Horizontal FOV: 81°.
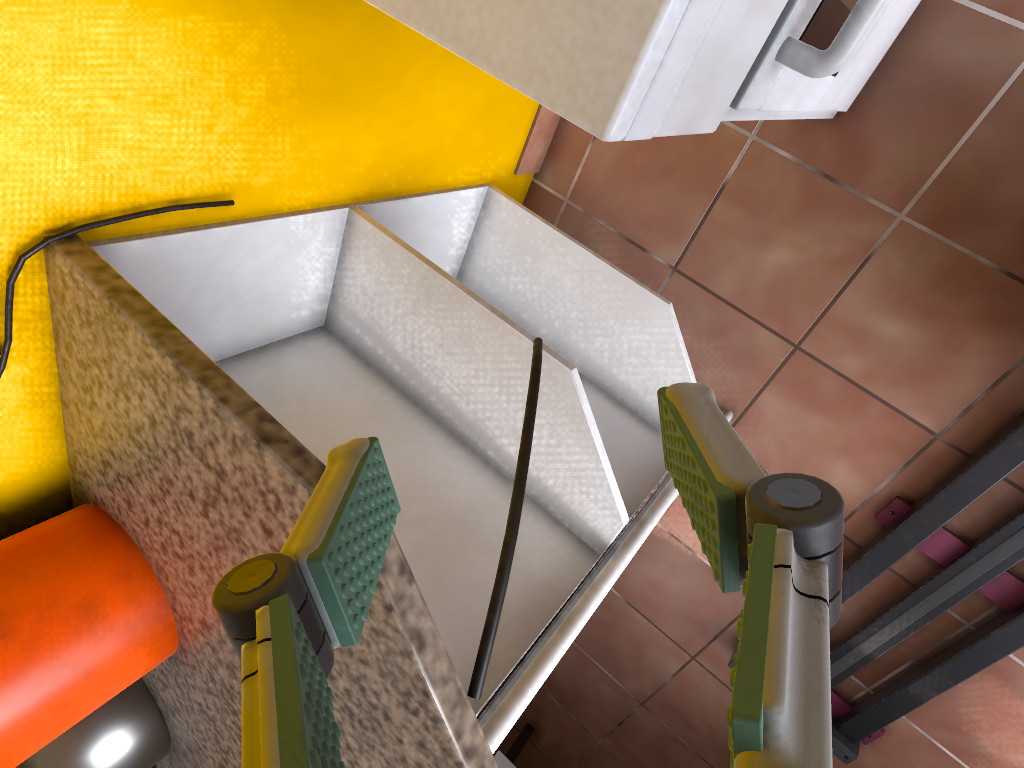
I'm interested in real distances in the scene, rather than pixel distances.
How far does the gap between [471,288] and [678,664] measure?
104.4 centimetres

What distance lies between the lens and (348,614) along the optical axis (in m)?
0.125

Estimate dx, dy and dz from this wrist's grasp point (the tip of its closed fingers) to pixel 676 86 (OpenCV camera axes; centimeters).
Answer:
(8.0, -17.2, 14.9)

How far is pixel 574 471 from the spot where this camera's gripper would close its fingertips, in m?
0.644

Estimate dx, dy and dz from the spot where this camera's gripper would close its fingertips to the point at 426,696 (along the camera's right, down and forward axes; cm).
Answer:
(-6.8, 21.6, 30.3)

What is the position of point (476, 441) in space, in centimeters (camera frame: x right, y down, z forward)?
(-5.1, 8.3, 87.0)

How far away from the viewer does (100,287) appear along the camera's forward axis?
53.7 centimetres

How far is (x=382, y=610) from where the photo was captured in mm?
452

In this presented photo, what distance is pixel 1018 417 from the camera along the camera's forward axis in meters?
0.924

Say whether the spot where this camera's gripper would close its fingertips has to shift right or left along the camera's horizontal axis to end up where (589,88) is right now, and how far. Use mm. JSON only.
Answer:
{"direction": "right", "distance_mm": 32}

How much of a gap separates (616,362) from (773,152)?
430 mm

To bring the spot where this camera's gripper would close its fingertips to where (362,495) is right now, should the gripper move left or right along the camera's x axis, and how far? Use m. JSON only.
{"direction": "left", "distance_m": 0.039}

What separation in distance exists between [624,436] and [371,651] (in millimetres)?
647

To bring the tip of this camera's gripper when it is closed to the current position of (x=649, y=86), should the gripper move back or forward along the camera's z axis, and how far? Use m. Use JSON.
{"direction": "forward", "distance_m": 0.126}

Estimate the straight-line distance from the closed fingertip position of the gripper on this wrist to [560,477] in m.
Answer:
0.660

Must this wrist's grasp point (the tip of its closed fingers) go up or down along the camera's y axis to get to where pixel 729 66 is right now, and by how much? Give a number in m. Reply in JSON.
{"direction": "up", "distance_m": 0.206}

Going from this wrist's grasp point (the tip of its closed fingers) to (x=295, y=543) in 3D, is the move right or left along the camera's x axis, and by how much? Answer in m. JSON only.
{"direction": "left", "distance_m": 0.047}

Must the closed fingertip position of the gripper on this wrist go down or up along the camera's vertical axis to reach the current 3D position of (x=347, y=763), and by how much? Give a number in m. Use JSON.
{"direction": "down", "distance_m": 0.346}

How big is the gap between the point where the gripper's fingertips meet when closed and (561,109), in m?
0.200

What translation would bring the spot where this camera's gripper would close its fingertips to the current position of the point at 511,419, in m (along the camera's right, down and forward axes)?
(-0.004, 0.026, 0.662)
